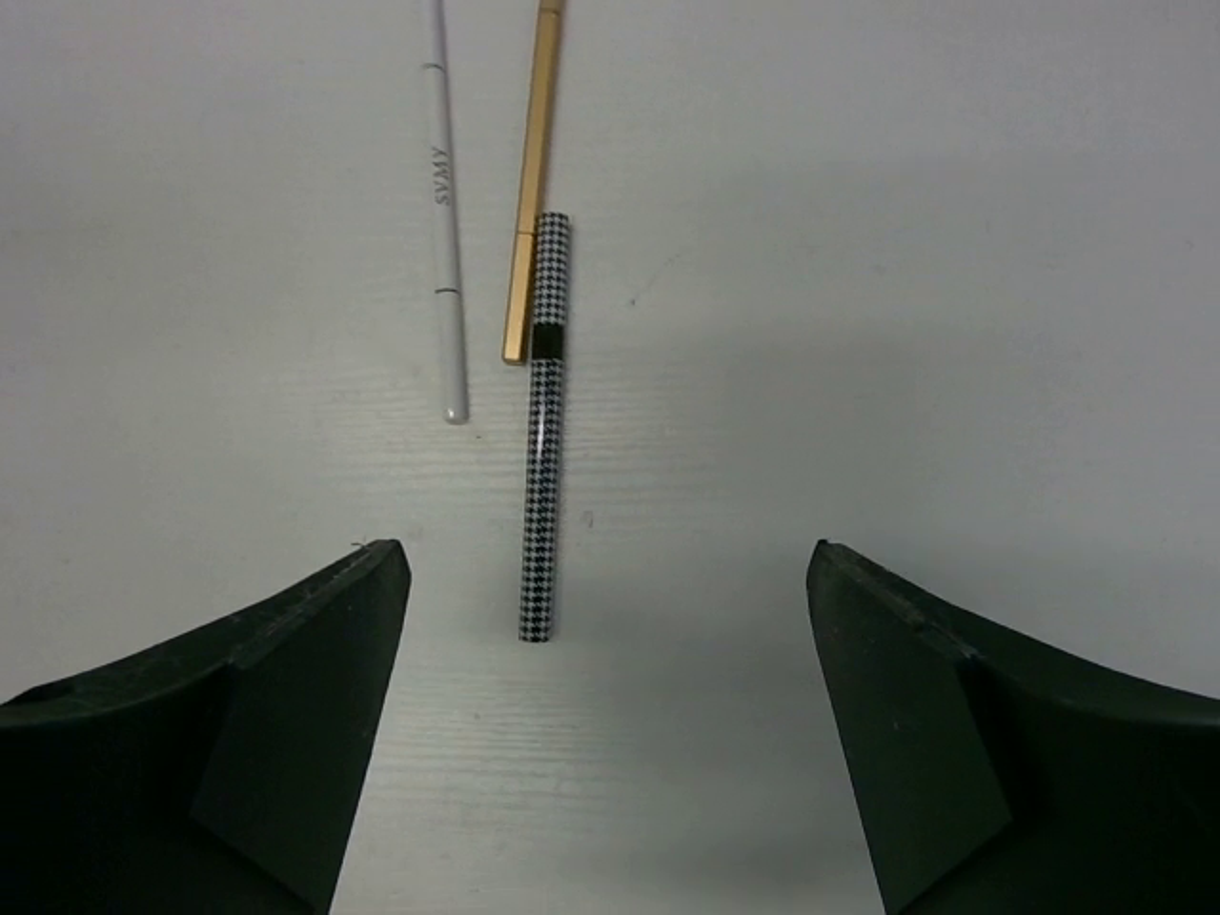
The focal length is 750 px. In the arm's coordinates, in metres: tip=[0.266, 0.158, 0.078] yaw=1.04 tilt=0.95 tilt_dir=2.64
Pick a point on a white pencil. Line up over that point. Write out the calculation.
White pencil: pixel (445, 248)
Spot straight below the gripper: (620, 549)
Gap right in the image ≈ -0.053 m
Gap up in the image ≈ 0.092 m
Image right, in the arm's axes = (cos(yaw), sin(yaw)) = (cos(1.04), sin(1.04)) = (0.506, 0.862)
Image up, in the arm's axes = (-sin(yaw), cos(yaw)) = (-0.862, 0.506)
Move = gap right * image right + gap up * image up = -0.053 * (0.506, 0.862) + 0.092 * (-0.862, 0.506) = (-0.106, 0.001) m
Target = tip + move = (0.266, 0.158) + (-0.106, 0.001) = (0.160, 0.159) m
Distance to move = sqrt((-0.106)^2 + 0.001^2) = 0.106 m
Lined up to begin with (within 0.02 m)? 0.106 >= 0.02, so no
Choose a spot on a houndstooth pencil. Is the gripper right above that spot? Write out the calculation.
Houndstooth pencil: pixel (546, 429)
Spot straight below the gripper: (620, 549)
Gap right in the image ≈ -0.022 m
Gap up in the image ≈ 0.035 m
Image right, in the arm's axes = (cos(yaw), sin(yaw)) = (cos(1.04), sin(1.04)) = (0.506, 0.862)
Image up, in the arm's axes = (-sin(yaw), cos(yaw)) = (-0.862, 0.506)
Move = gap right * image right + gap up * image up = -0.022 * (0.506, 0.862) + 0.035 * (-0.862, 0.506) = (-0.041, -0.001) m
Target = tip + move = (0.266, 0.158) + (-0.041, -0.001) = (0.225, 0.157) m
Distance to move = sqrt((-0.041)^2 + (-0.001)^2) = 0.041 m
Lined up (within 0.02 m)? 0.041 >= 0.02, so no
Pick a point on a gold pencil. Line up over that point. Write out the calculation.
Gold pencil: pixel (530, 182)
Spot straight below the gripper: (620, 549)
Gap right in the image ≈ -0.026 m
Gap up in the image ≈ 0.112 m
Image right, in the arm's axes = (cos(yaw), sin(yaw)) = (cos(1.04), sin(1.04)) = (0.506, 0.862)
Image up, in the arm's axes = (-sin(yaw), cos(yaw)) = (-0.862, 0.506)
Move = gap right * image right + gap up * image up = -0.026 * (0.506, 0.862) + 0.112 * (-0.862, 0.506) = (-0.110, 0.034) m
Target = tip + move = (0.266, 0.158) + (-0.110, 0.034) = (0.156, 0.192) m
Distance to move = sqrt((-0.110)^2 + 0.034^2) = 0.115 m
Lined up to begin with (within 0.02 m)? 0.115 >= 0.02, so no
